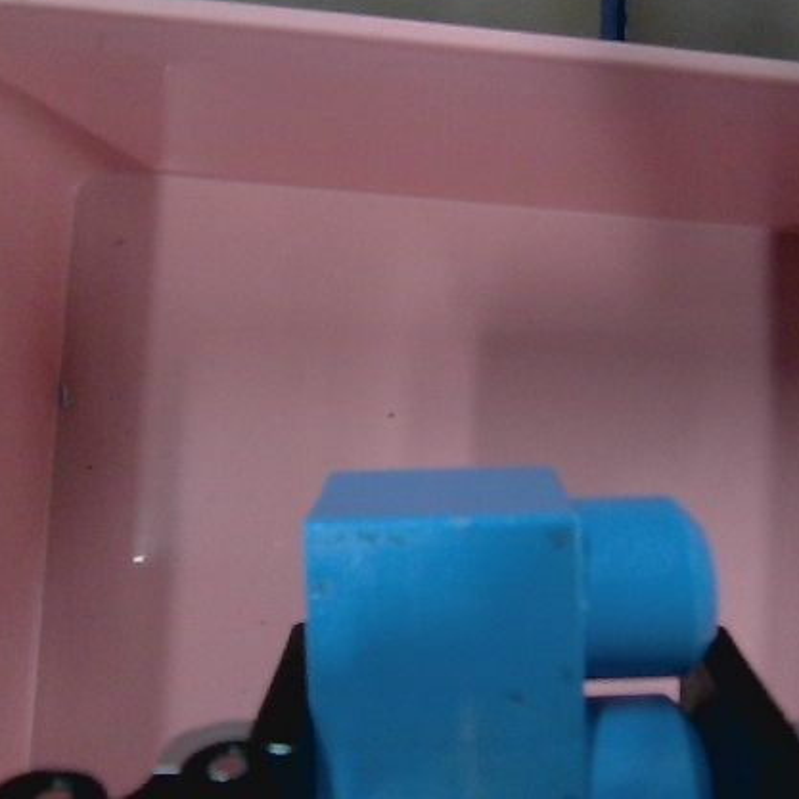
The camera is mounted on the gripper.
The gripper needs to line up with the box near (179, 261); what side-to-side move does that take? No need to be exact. left by 0.09 metres
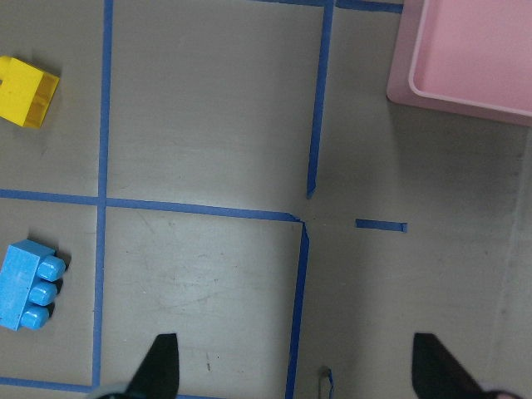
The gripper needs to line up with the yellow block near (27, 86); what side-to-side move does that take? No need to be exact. left by 0.27 metres
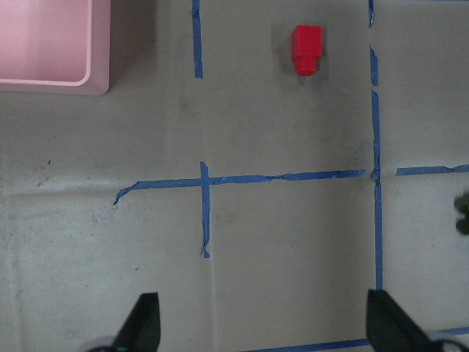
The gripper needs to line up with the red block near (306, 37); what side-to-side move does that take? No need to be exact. right by 0.07 metres
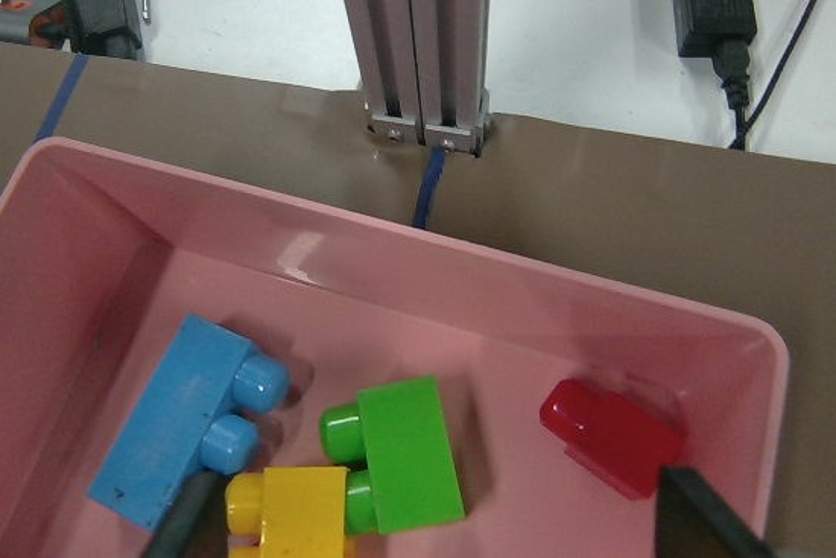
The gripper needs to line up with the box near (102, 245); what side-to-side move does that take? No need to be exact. left by 0.16 metres
